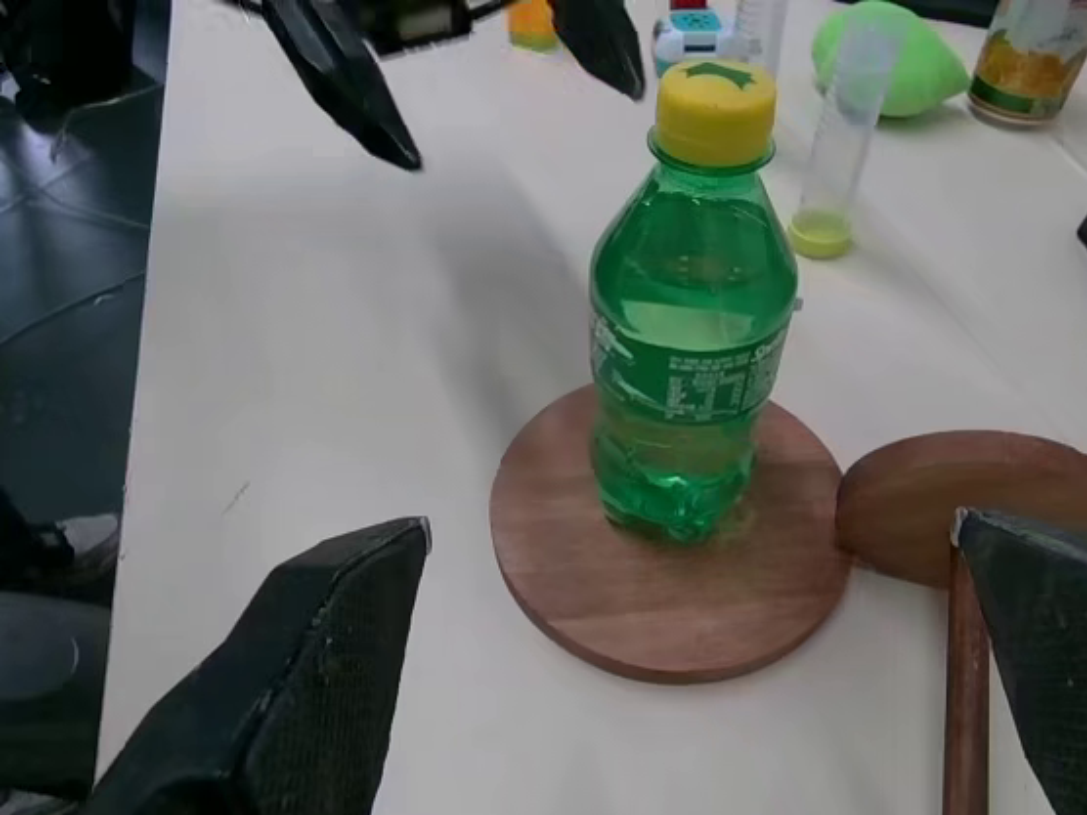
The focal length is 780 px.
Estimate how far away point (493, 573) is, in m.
0.29
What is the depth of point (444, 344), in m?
0.36
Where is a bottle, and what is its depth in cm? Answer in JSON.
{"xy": [693, 268], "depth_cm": 20.1}
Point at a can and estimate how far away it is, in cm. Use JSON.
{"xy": [1041, 40], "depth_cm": 48.1}
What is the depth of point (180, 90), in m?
0.52
